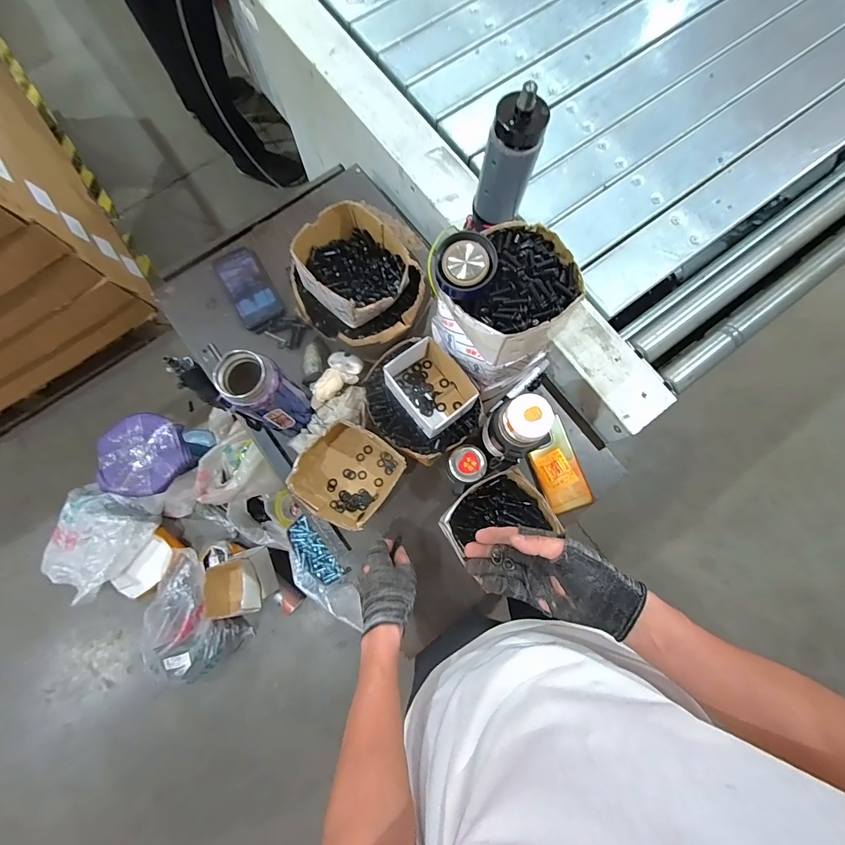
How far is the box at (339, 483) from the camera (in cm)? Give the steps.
Opposite edges: (373, 433), (312, 513)
Physical size across the view ≈ 16.2 cm
Apparent size = √((373 − 312)² + (513 − 433)²) = 101 px
Focal length ≈ 390 px
Depth = focal length × physical size ÷ apparent size = 390 × 16.2 ÷ 101 = 62.6 cm
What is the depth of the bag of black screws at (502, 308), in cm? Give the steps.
Opposite edges: (499, 224), (499, 395)
Physical size across the view ≈ 24.0 cm
Apparent size = 395 − 224 = 171 px
Depth = focal length × physical size ÷ apparent size = 390 × 24.0 ÷ 171 = 54.7 cm
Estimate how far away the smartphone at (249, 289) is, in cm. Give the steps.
Opposite edges: (230, 252), (269, 324)
Physical size across the view ≈ 15.6 cm
Apparent size = √((269 − 230)² + (324 − 252)²) = 82 px
Depth = focal length × physical size ÷ apparent size = 390 × 15.6 ÷ 82 = 74.2 cm
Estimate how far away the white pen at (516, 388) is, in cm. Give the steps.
Opposite edges: (491, 411), (546, 356)
Physical size across the view ≈ 13.7 cm
Apparent size = √((546 − 491)² + (411 − 356)²) = 78 px
Depth = focal length × physical size ÷ apparent size = 390 × 13.7 ÷ 78 = 68.5 cm
